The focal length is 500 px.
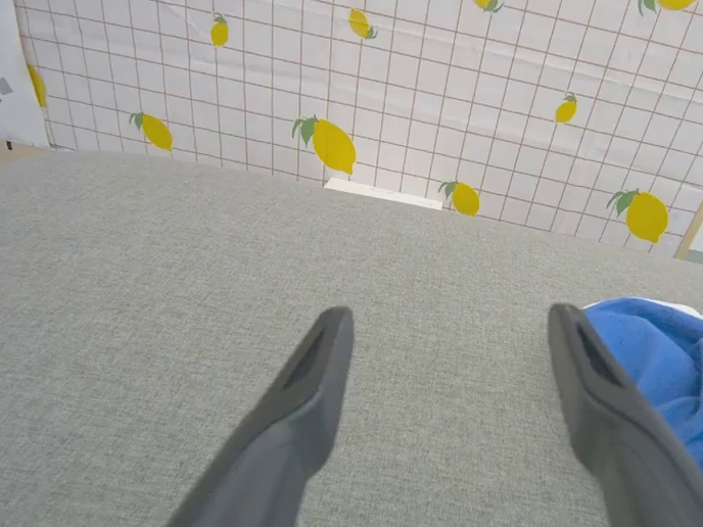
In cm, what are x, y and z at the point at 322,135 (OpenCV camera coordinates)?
(-5.1, -23.2, 93.1)

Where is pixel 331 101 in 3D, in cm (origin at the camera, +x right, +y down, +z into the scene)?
(-3.3, -28.1, 89.4)

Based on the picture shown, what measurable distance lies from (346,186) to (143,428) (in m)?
0.781

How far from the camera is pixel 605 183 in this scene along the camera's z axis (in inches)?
33.02

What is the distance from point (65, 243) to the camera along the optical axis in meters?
0.331

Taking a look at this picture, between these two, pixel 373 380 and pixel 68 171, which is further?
pixel 68 171

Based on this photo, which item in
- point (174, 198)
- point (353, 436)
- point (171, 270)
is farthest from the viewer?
point (174, 198)

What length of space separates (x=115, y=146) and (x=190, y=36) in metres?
0.286

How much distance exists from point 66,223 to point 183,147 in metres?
0.695

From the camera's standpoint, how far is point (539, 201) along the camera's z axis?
34.91 inches

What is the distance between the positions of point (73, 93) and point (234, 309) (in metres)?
0.923

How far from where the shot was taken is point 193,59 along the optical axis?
92.0 cm

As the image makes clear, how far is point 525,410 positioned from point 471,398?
0.088 ft

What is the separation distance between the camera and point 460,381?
24.3cm

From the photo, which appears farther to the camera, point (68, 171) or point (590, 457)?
point (68, 171)

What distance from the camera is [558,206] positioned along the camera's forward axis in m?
0.883

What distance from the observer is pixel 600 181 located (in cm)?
83.9

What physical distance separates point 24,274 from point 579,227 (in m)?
0.835

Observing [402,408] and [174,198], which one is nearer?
[402,408]

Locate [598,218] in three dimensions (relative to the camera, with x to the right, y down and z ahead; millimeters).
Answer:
(452, -87, 872)

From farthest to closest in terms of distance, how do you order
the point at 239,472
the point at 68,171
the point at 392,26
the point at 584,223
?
the point at 584,223, the point at 392,26, the point at 68,171, the point at 239,472

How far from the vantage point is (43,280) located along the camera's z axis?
29.8 centimetres

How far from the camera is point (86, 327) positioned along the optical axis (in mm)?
264
